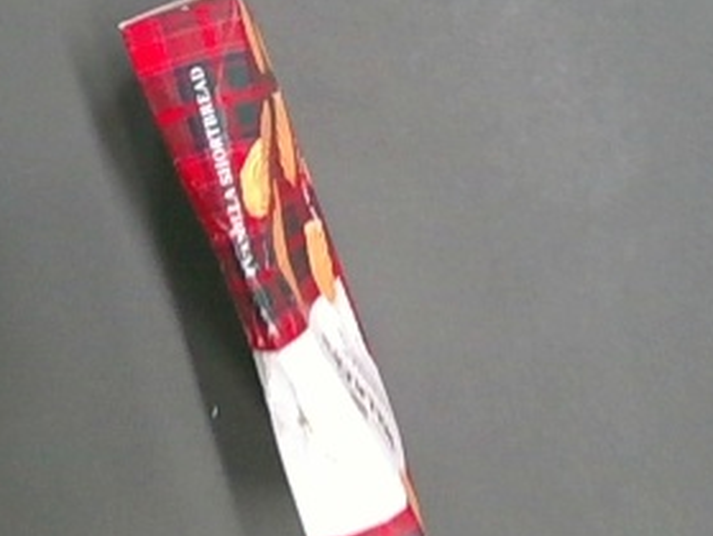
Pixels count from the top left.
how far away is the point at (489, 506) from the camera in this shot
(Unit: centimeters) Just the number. 47.1
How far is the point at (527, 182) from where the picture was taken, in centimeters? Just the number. 45.0
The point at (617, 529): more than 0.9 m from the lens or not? nope
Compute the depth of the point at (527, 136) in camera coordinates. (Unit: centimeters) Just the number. 44.7
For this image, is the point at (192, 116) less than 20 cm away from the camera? nope
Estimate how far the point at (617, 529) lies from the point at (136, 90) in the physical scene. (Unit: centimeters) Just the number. 30.2
